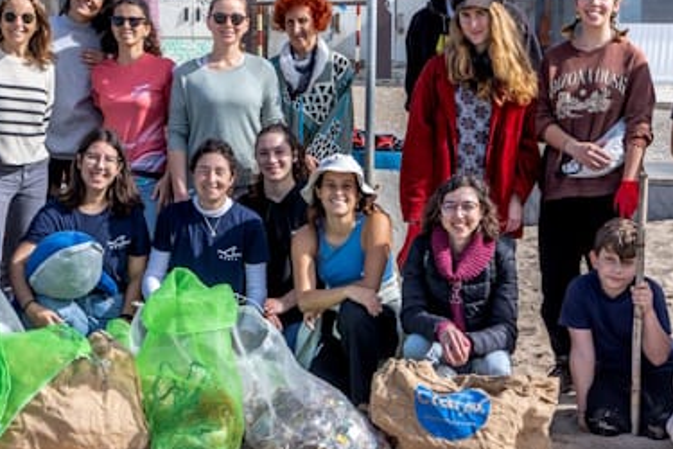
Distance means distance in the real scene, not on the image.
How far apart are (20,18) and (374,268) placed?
5.64 ft

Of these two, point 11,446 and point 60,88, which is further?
point 60,88

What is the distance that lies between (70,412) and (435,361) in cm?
134

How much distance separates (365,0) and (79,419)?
3.65m

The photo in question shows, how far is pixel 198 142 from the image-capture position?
21.9 ft

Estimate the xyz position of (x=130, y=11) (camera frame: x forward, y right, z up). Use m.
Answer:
(6.76, -0.83, 0.85)

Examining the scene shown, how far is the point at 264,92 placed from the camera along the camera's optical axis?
6.76 m

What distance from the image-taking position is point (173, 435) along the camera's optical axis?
5.55m

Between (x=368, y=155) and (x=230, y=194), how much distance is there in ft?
3.72

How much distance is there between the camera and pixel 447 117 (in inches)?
258

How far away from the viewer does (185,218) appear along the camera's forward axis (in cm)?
640

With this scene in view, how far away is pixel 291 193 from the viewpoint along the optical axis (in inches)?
261

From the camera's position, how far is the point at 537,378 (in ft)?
19.0

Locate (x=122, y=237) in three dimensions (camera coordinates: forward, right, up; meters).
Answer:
(6.49, -0.82, -0.05)

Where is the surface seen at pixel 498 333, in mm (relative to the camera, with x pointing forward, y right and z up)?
(6132, 580, -389)

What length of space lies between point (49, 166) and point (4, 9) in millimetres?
686

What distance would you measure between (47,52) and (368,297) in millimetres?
1658

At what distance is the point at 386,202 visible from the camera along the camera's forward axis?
962cm

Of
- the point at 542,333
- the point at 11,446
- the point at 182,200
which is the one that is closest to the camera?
the point at 11,446

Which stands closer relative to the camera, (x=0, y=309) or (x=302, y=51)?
(x=0, y=309)

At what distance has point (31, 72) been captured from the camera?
264 inches

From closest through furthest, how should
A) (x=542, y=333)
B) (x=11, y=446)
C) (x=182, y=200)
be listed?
(x=11, y=446)
(x=182, y=200)
(x=542, y=333)
